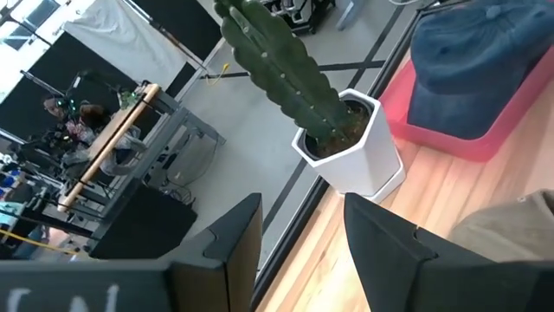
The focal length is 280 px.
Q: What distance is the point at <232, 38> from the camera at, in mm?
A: That's 279 mm.
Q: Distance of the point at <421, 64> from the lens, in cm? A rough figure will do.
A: Approximately 44 cm.
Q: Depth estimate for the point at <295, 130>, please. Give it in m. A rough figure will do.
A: The depth is 2.31 m.
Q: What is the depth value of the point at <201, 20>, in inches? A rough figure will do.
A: I'd say 191 in.
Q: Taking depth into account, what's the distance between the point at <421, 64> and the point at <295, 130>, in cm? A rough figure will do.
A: 188 cm
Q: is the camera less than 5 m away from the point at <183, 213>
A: yep
